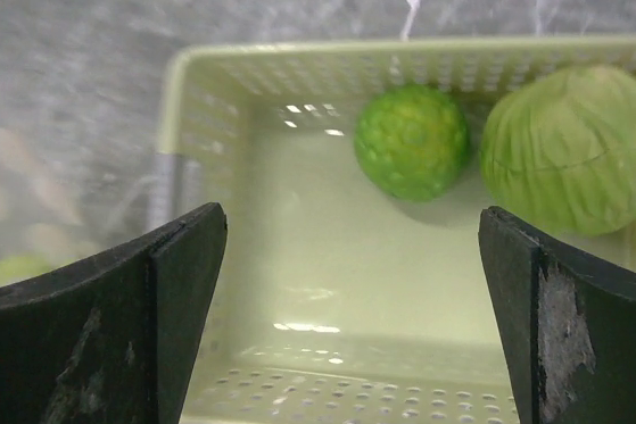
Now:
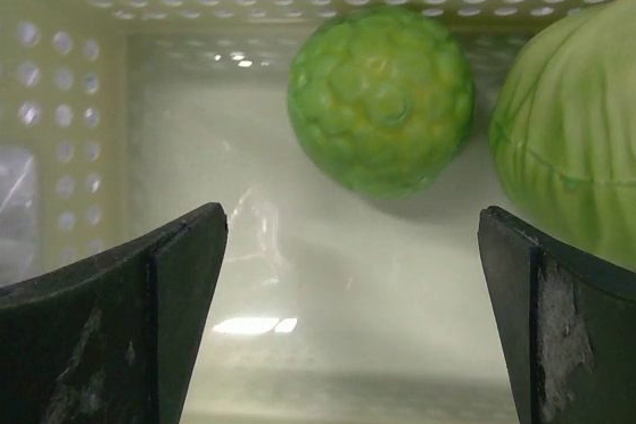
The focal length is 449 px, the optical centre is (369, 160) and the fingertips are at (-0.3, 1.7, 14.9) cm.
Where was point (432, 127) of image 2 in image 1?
[440, 148]
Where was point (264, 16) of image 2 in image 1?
[342, 92]
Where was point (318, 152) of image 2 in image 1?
[371, 167]
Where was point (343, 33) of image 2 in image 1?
[388, 98]
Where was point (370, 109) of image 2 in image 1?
[403, 136]
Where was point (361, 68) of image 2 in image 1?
[398, 115]
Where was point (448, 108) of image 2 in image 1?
[450, 139]
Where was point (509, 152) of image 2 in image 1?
[486, 164]
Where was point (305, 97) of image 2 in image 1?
[365, 133]
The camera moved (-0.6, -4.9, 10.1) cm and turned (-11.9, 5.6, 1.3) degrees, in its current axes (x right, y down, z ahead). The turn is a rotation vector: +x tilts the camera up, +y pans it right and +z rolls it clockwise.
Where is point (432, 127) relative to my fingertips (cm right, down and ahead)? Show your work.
In image 1: (440, 148)
Lens distortion: small
Without the rotation = (440, 148) rotated by (11.9, -5.6, -1.3) degrees = (395, 52)
Disparity in y = 52 - 127 = -75 px
Pixels from centre = 52 - 160 = -108 px
Depth = (focal length × move down - pixels from centre × move ahead) / disparity = (449 × (-4.9) - (-108) × 10.1) / (-75) = (-2200.1 - (-1090.8)) / (-75) = -1109.3 / (-75) = 14.8 cm
Right of the camera = (x - centre x) × depth / focal length = (432 - 369) × 14.8 / 449 = 2.1 cm
Down from the camera = (y - centre y) × depth / focal length = (127 - 160) × 14.8 / 449 = -1.1 cm
From the fingertips = (right, down, depth) - fingertips = (2.1, -1.1, 14.8) - (-0.3, 1.7, 14.9) = (2.4, -2.8, -0.1) cm
If I closed now, would that point be between the fingertips? no
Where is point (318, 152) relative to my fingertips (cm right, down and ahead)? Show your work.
In image 1: (371, 167)
Lens distortion: small
Without the rotation = (371, 167) rotated by (11.9, -5.6, -1.3) degrees = (326, 73)
Disparity in y = 73 - 152 = -79 px
Pixels from centre = 73 - 160 = -87 px
Depth = (focal length × move down - pixels from centre × move ahead) / disparity = (449 × (-4.9) - (-87) × 10.1) / (-79) = (-2200.1 - (-878.7)) / (-79) = -1321.4 / (-79) = 16.7 cm
Right of the camera = (x - centre x) × depth / focal length = (318 - 369) × 16.7 / 449 = -1.9 cm
Down from the camera = (y - centre y) × depth / focal length = (152 - 160) × 16.7 / 449 = -0.3 cm
From the fingertips = (right, down, depth) - fingertips = (-1.9, -0.3, 16.7) - (-0.3, 1.7, 14.9) = (-1.6, -2.0, 1.8) cm
If I closed now, would that point be between the fingertips? no
